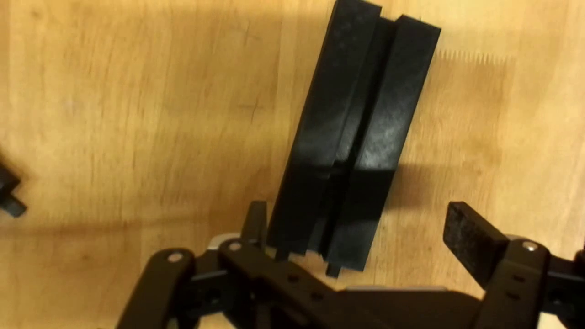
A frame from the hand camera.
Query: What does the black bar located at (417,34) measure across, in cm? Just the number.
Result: 2.3
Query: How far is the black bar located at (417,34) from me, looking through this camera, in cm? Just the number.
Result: 19.0
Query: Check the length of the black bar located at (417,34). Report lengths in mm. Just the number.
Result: 149
